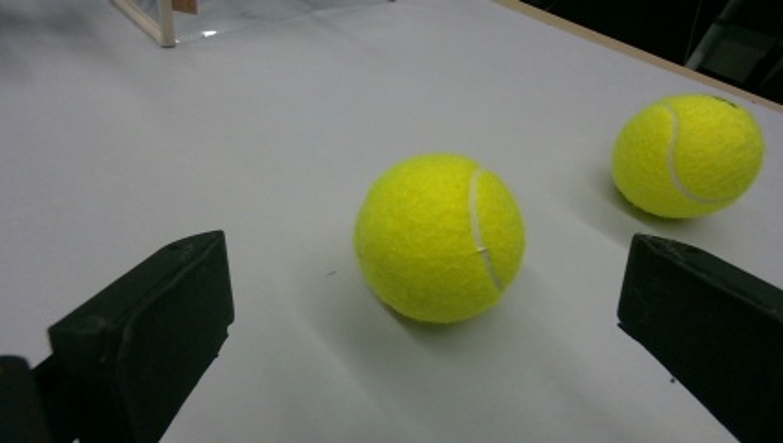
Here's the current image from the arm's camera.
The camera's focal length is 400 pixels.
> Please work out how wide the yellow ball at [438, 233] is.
Approximately 5.8 cm
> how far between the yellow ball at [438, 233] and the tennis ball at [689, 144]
Approximately 14.5 cm
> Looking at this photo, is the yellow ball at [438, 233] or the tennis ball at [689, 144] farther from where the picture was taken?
The tennis ball
